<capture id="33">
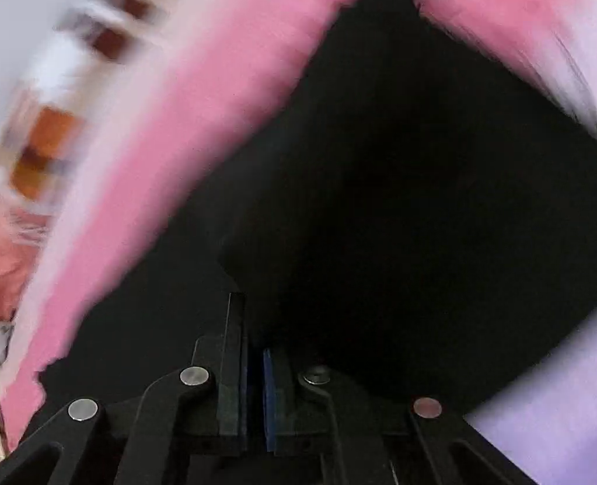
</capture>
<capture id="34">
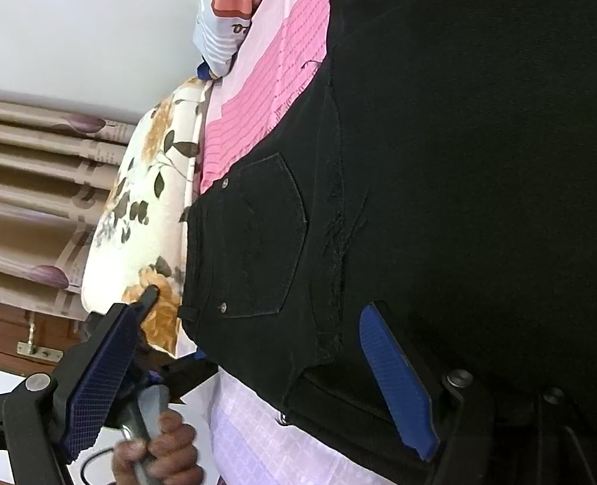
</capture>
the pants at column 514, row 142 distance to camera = 9 centimetres
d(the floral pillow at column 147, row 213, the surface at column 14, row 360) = 88 centimetres
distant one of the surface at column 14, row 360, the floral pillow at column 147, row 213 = the surface at column 14, row 360
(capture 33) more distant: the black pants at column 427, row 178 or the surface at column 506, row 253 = the black pants at column 427, row 178
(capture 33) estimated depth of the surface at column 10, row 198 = 45 centimetres
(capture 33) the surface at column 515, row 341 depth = 11 centimetres
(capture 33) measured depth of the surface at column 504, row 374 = 11 centimetres
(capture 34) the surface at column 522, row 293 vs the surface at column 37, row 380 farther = the surface at column 522, row 293
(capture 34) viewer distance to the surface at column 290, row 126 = 23 centimetres
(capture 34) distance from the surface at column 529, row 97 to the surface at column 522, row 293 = 6 centimetres
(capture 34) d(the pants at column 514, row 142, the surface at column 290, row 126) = 17 centimetres
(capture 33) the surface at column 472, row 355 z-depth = 12 centimetres
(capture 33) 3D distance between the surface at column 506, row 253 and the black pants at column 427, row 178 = 4 centimetres
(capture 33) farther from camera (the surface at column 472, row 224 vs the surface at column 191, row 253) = the surface at column 191, row 253
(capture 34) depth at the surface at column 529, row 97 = 8 centimetres
